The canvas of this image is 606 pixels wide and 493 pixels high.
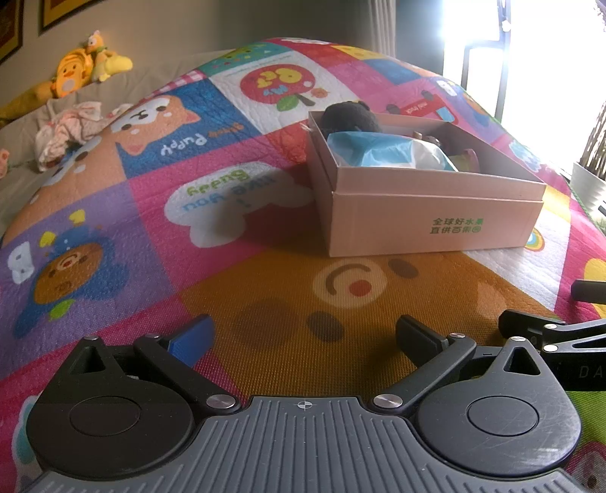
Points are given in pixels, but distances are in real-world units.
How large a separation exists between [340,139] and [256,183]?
5.18 inches

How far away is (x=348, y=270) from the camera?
0.638 ft

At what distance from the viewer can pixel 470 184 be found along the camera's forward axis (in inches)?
6.73

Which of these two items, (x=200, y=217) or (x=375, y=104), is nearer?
(x=200, y=217)

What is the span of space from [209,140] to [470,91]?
331.0cm

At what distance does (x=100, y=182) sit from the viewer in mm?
266

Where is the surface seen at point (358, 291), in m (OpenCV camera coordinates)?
(0.035, 0.026, 0.179)

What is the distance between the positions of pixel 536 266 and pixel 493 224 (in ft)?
0.223

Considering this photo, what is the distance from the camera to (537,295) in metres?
0.166

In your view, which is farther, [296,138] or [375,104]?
[375,104]

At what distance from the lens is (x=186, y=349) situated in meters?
0.104

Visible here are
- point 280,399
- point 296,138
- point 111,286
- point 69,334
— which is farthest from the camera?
point 296,138

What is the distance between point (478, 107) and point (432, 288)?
0.552 metres

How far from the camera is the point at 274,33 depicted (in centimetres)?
103.0

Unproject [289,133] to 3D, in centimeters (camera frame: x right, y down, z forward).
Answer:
(-2.0, -16.7, 38.1)

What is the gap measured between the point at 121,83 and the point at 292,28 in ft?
2.667

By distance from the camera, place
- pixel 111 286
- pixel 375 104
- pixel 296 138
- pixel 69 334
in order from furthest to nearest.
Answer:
pixel 375 104 > pixel 296 138 > pixel 111 286 > pixel 69 334

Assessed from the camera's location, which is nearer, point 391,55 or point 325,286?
point 325,286

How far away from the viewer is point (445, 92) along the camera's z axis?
0.476 m

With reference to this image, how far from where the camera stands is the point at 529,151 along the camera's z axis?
0.445 meters

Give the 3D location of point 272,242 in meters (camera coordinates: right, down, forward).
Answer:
(-0.024, -0.006, 0.220)

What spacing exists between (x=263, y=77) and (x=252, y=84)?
0.031 metres

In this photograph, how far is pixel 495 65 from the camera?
186.4 cm
